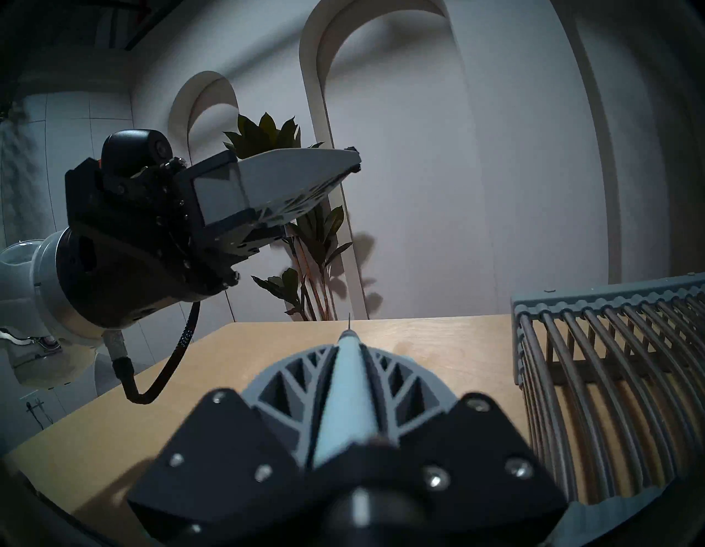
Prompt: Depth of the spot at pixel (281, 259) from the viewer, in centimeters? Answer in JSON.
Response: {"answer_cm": 173.6}

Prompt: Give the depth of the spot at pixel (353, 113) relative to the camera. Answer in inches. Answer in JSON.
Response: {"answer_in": 58.4}

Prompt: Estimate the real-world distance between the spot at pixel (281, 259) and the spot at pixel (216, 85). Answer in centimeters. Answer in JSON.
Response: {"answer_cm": 143.8}

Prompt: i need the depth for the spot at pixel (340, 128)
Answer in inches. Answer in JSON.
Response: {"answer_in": 60.6}

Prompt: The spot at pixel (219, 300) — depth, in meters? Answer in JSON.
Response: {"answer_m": 2.299}

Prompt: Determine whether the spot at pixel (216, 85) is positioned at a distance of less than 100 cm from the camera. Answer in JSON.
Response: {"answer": false}

